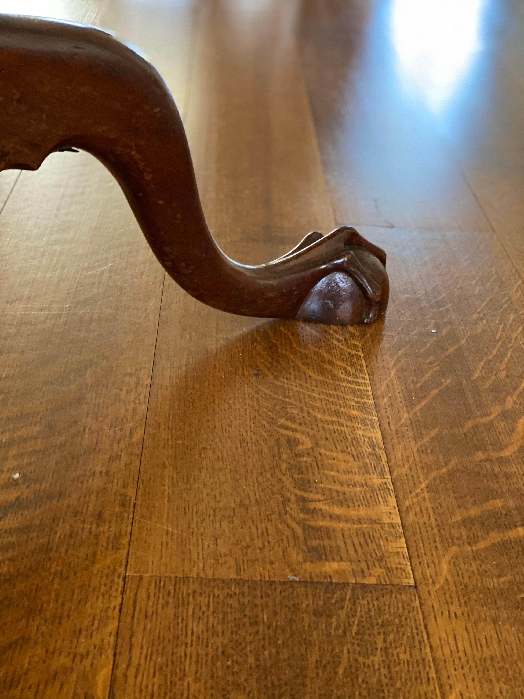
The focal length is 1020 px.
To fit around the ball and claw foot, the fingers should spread 5.8 centimetres.
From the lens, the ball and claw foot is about 55.6 centimetres away.
